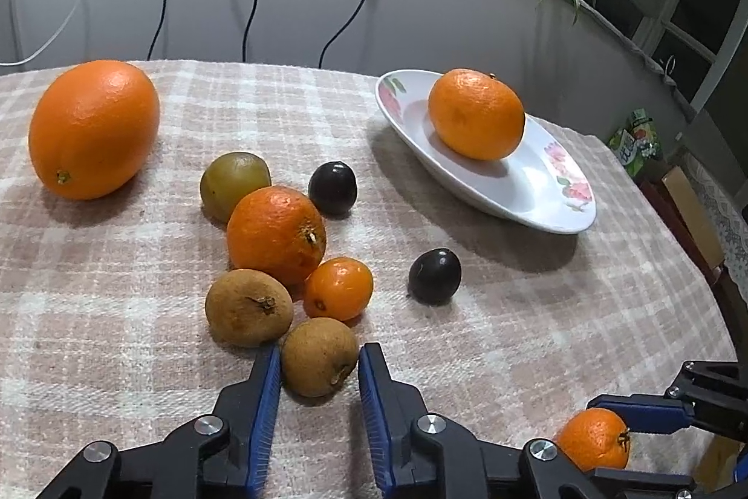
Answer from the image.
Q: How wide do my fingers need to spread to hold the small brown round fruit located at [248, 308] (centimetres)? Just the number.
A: 3.0
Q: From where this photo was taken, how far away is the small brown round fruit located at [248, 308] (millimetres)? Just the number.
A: 117
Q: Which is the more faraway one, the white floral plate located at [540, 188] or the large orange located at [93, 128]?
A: white floral plate
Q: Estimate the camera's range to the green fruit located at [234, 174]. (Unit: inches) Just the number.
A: 6.1
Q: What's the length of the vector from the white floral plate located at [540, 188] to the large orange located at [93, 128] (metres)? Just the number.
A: 0.289
